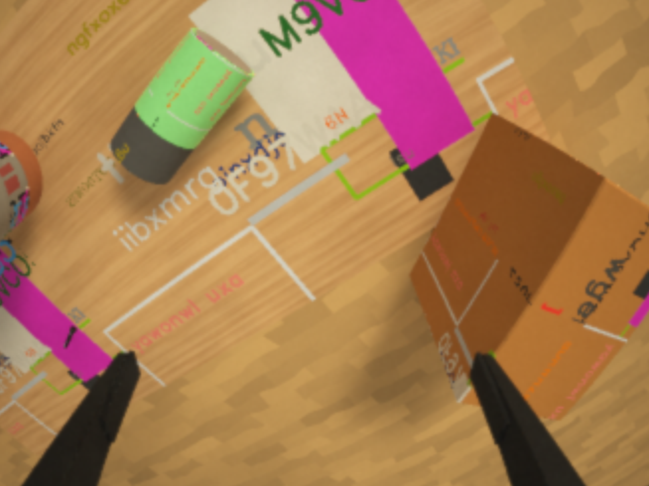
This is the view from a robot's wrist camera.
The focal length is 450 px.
The forward distance from the fingertips along the tool axis to the battery is 9.2 cm.
The forward distance from the fingertips along the tool axis to the box at x=540, y=268 is 3.8 cm.
The forward distance from the fingertips along the tool axis to point x=445, y=72 is 12.6 cm.
The forward distance from the fingertips along the tool axis to point x=509, y=94 is 12.7 cm.
The forward distance from the fingertips along the tool axis to point x=517, y=312 is 3.6 cm.
Relative to the jaws, the side-to-side position of the box at x=540, y=268 is 7.7 cm right.
